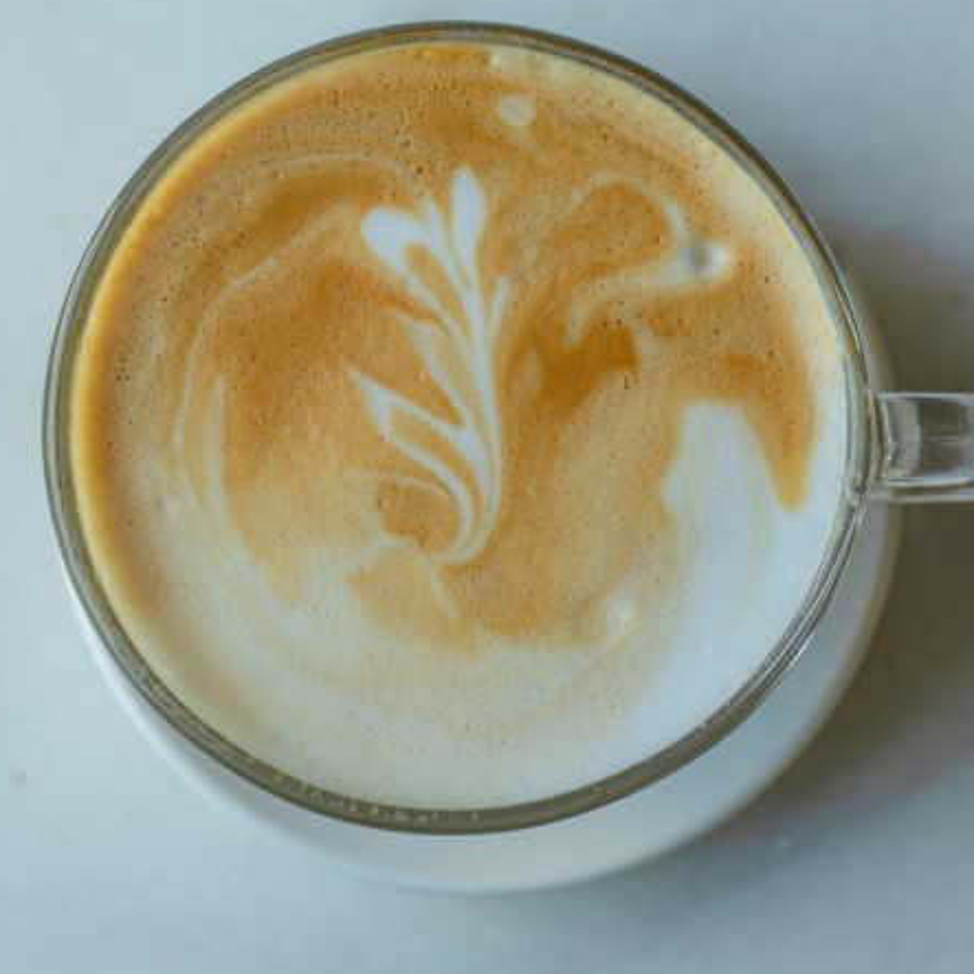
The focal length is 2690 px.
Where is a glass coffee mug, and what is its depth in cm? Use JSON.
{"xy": [440, 447], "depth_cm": 31.2}
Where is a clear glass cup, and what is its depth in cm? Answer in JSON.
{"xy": [871, 471], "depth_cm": 31.3}
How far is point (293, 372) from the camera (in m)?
0.313
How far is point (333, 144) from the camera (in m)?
0.316
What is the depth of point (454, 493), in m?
0.311
